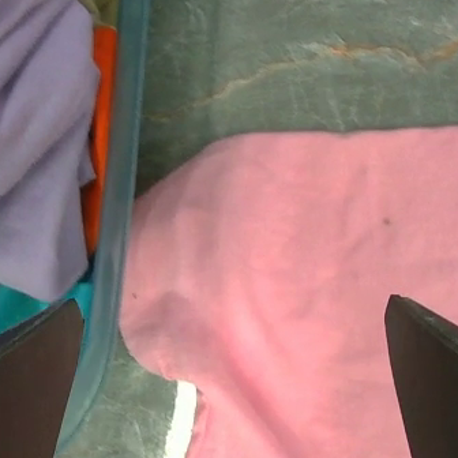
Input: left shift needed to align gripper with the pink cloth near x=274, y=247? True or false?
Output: false
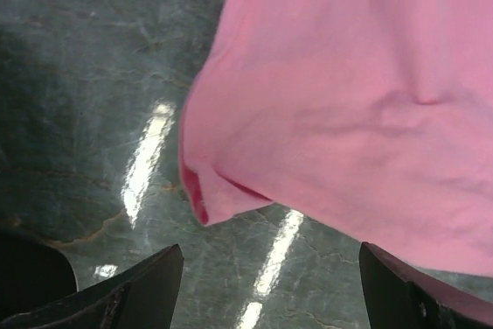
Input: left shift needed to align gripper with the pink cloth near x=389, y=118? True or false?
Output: false
